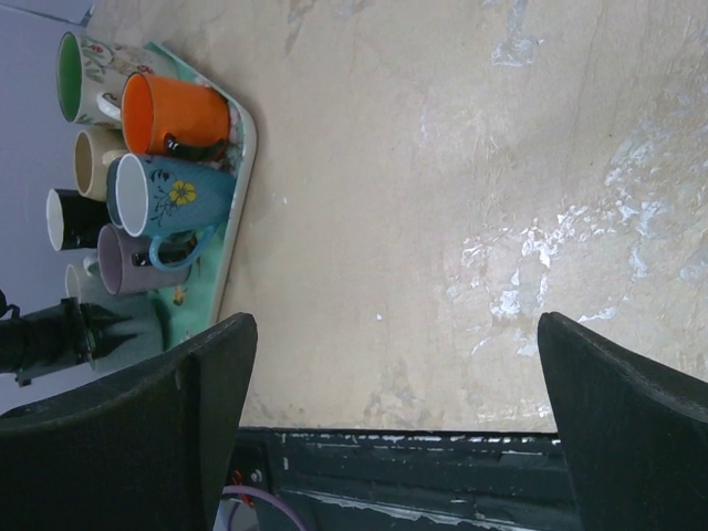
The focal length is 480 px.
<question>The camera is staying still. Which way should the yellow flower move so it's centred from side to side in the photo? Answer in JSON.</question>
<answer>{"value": "right"}</answer>
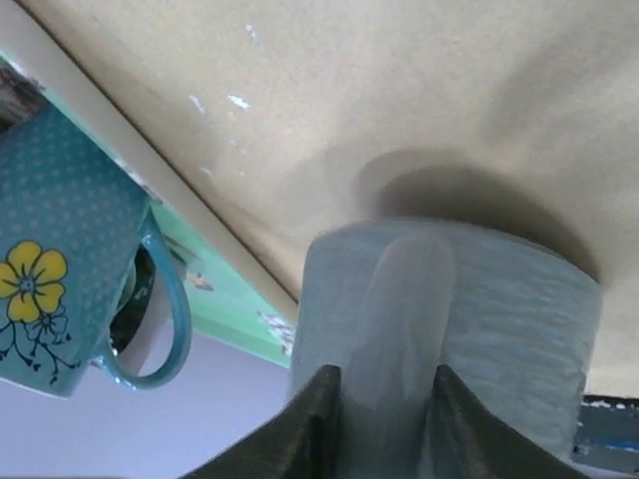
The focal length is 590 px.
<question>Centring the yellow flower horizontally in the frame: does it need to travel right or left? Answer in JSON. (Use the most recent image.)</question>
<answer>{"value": "right"}</answer>
